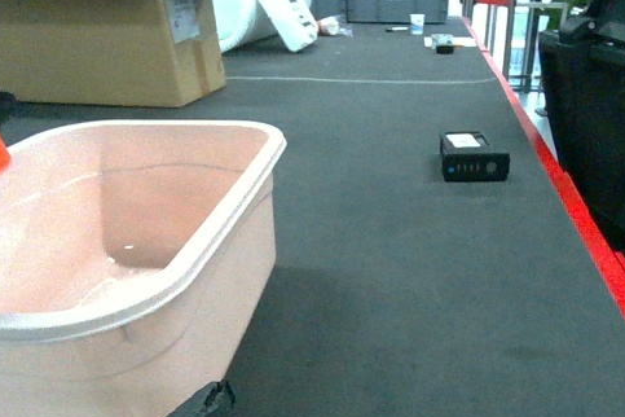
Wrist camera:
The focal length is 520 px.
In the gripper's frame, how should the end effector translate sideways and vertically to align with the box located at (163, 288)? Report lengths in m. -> 0.124 metres to the left / 0.062 metres down.
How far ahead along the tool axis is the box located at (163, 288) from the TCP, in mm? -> 142 millimetres.
